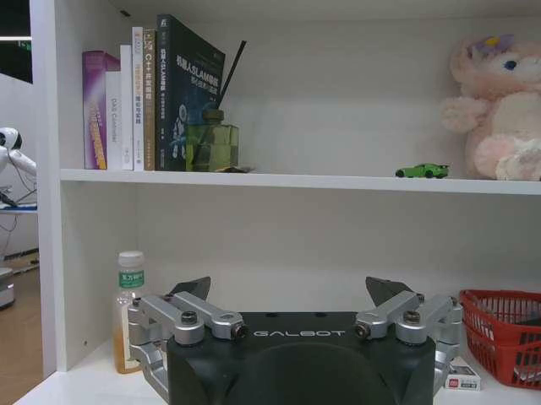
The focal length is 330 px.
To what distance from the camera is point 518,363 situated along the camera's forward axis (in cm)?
54.5

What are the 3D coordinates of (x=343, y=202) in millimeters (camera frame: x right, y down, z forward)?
(155, -12, 718)

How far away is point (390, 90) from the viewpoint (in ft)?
2.249

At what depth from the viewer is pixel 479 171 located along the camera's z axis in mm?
548

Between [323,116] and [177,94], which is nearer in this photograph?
[177,94]

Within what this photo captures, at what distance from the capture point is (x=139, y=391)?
51.9 cm

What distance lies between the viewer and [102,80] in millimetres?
568

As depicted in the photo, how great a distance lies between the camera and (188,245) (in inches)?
30.20

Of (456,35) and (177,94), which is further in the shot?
(456,35)

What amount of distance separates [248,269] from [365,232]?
0.891ft

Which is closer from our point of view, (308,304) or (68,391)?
(68,391)

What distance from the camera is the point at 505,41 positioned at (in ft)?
1.928

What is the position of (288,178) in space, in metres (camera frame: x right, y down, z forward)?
(0.025, -0.042, 0.486)

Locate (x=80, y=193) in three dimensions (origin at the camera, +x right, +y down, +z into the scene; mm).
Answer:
(-335, -24, 581)

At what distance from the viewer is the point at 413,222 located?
70.6cm

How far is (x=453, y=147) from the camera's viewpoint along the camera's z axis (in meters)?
0.682

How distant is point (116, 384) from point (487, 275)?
2.432ft

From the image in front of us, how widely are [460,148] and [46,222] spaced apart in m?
0.935

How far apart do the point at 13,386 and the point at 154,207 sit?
1.642 meters

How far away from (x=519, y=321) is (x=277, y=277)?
506 mm

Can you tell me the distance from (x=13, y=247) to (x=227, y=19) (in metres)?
4.353
